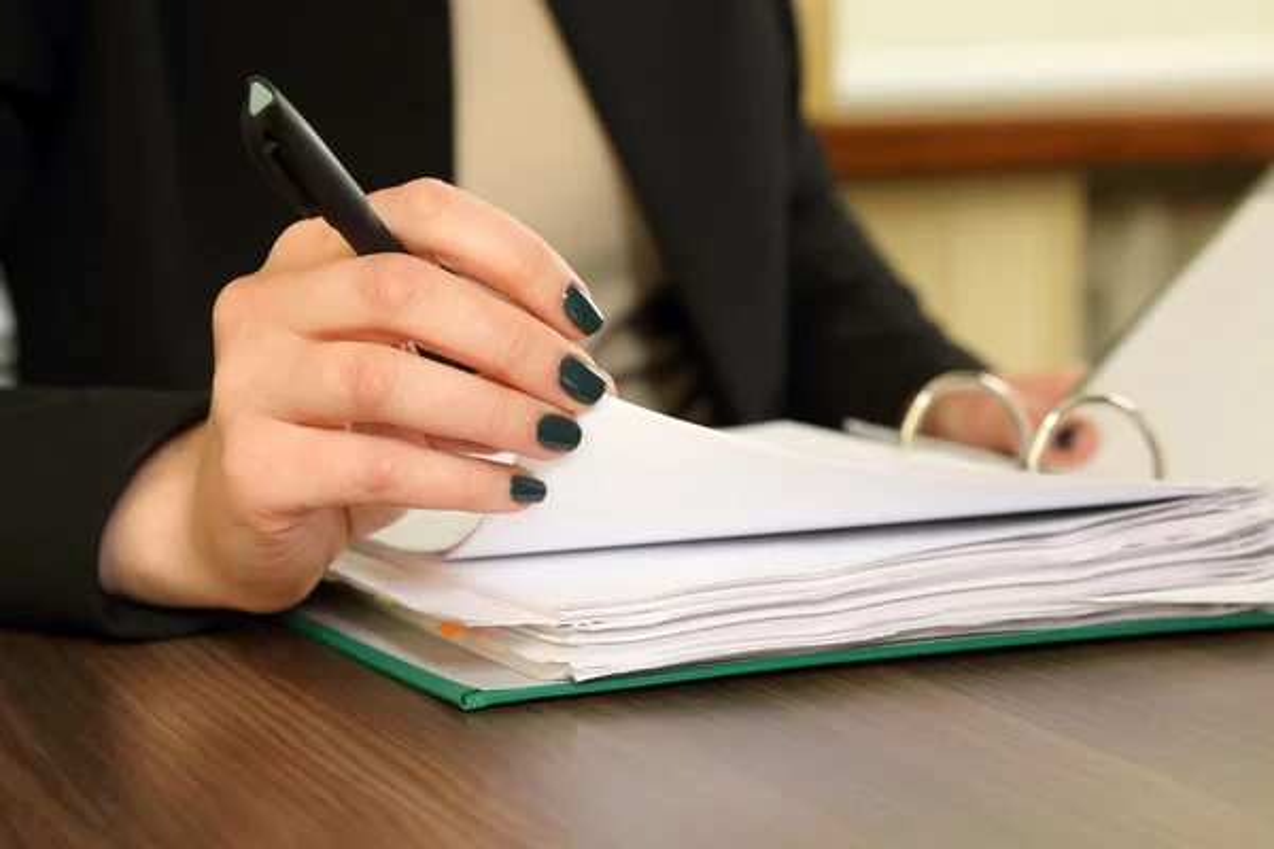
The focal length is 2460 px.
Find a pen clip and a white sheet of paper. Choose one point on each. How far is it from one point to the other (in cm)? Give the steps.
Pen clip: at (268, 145), depth ≈ 65.7 cm
White sheet of paper: at (744, 493), depth ≈ 70.7 cm
Difference across the image ≈ 16.0 cm
Depth difference = 70.7 - 65.7 = 5.0 cm
Total distance = √(difference across the image² + depth difference²) = √(16.0² + 5.0²) = 16.8 cm
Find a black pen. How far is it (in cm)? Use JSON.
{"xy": [313, 175], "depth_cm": 66.2}
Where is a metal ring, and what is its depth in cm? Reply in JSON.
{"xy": [1081, 402], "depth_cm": 85.2}
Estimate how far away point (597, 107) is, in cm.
112.5
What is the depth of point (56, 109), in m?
1.020
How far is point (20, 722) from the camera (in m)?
0.669
